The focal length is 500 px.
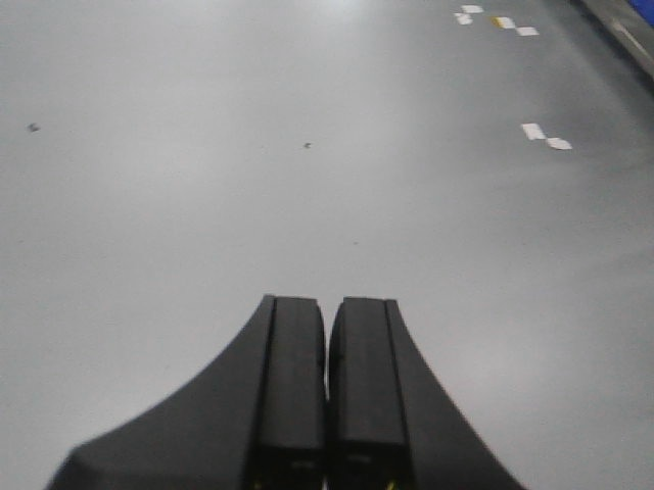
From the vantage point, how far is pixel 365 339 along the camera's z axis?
9.6cm

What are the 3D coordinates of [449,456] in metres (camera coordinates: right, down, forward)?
(0.018, 0.031, 0.067)

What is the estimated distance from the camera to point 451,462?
0.216 feet

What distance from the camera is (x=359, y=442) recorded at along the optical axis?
73 mm

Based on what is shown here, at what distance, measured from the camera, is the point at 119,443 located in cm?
6.2

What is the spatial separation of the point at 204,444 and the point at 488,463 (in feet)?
0.121

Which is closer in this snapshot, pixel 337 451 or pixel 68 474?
pixel 68 474

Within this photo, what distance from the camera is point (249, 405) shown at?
7.4 centimetres

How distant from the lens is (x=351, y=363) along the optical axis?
8.8 cm

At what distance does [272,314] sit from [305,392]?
0.024m

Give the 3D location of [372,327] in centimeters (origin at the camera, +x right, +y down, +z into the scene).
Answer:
(1.1, 2.1, 10.0)

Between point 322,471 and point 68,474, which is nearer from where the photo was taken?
point 68,474

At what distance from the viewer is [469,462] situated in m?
0.066

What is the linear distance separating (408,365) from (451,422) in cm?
1.5

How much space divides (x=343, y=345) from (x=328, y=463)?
22mm

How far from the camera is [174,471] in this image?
0.187ft

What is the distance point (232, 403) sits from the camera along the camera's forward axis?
0.246 feet

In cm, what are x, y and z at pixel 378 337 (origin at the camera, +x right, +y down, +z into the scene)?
(1.2, 2.2, 9.7)

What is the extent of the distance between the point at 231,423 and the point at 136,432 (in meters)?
0.012

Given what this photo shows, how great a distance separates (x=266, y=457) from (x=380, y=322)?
0.125 ft
